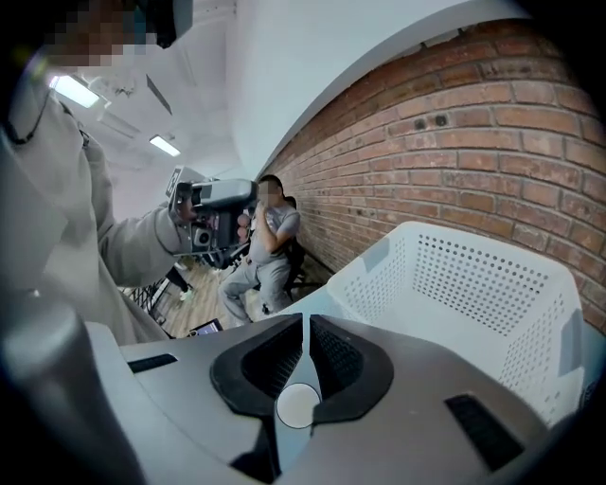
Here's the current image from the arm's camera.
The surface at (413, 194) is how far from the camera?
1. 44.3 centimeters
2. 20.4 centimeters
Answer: 1.
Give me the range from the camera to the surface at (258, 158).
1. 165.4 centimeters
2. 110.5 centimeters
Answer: 1.
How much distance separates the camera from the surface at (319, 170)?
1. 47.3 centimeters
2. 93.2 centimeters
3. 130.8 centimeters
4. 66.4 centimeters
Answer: 2.
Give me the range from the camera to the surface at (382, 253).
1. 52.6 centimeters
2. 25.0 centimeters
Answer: 2.
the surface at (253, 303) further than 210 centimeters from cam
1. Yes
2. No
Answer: 2.
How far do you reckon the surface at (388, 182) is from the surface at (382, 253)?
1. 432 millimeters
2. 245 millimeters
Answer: 1.
